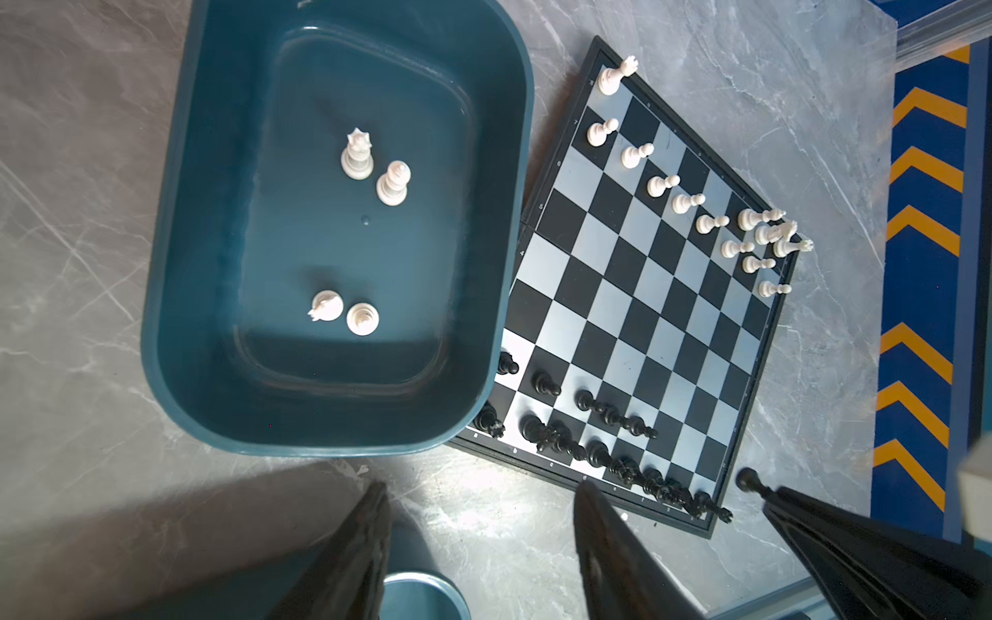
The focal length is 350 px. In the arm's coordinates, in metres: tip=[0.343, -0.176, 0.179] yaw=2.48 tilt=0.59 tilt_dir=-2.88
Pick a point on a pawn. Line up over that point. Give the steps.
Pawn: at (601, 130)
Where the gripper would land: (393, 381)
Error right in the image ≈ 0.157 m
Error up in the image ≈ 0.176 m
Image right, in the arm's axes = (cos(yaw), sin(yaw)) = (cos(2.48), sin(2.48)) = (-0.789, 0.614)
Image up, in the arm's axes = (-sin(yaw), cos(yaw)) = (-0.614, -0.789)
Move = error right × image right + error up × image up = 0.157 × (-0.789, 0.614) + 0.176 × (-0.614, -0.789) = (-0.232, -0.042) m
New position = tip + move = (0.343, -0.176) + (-0.232, -0.042) = (0.111, -0.218) m
Distance to move = √((-0.232)² + (-0.042)²) = 0.236 m
Lined up before the move (within 0.02 m)? 0.236 ≥ 0.02, so no
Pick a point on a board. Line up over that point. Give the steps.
Board: at (646, 321)
Where the gripper would land: (393, 381)
Error right in the image ≈ 0.215 m
Error up in the image ≈ 0.034 m
Image right, in the arm's axes = (cos(yaw), sin(yaw)) = (cos(2.48), sin(2.48)) = (-0.789, 0.614)
Image up, in the arm's axes = (-sin(yaw), cos(yaw)) = (-0.614, -0.789)
Move = error right × image right + error up × image up = 0.215 × (-0.789, 0.614) + 0.034 × (-0.614, -0.789) = (-0.191, 0.105) m
New position = tip + move = (0.343, -0.176) + (-0.191, 0.105) = (0.152, -0.071) m
Distance to move = √((-0.191)² + 0.105²) = 0.218 m
Lined up before the move (within 0.02 m)? 0.218 ≥ 0.02, so no
